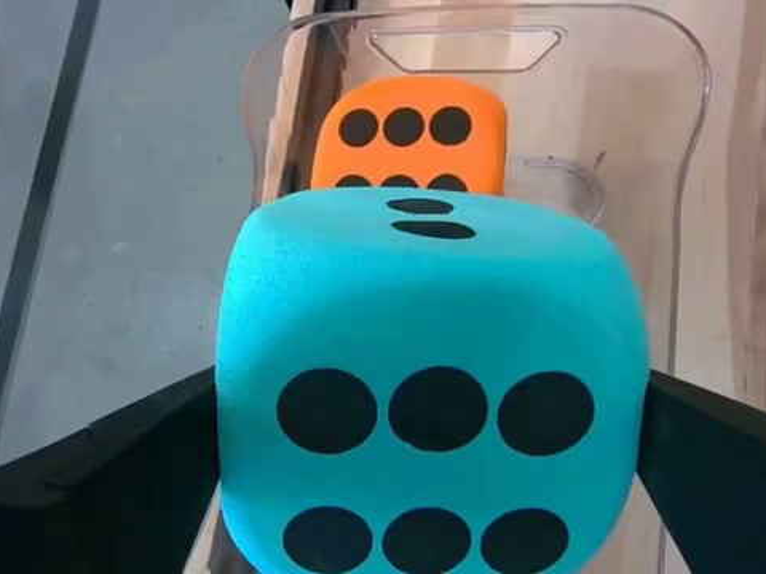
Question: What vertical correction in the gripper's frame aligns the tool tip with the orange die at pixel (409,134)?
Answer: 1.7 inches up

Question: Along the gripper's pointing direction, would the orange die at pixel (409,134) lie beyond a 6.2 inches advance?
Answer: no

